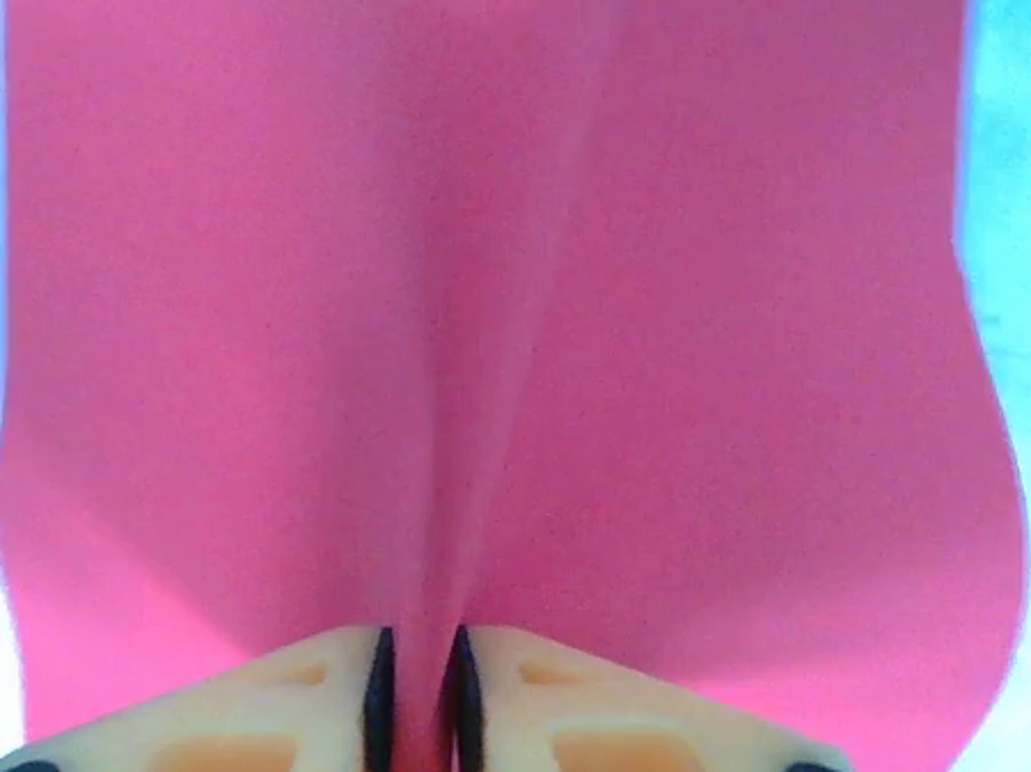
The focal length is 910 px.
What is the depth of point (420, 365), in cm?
13.0
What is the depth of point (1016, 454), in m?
0.127
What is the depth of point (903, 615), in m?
0.129
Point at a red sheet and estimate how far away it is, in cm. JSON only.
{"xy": [491, 227], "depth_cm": 12.6}
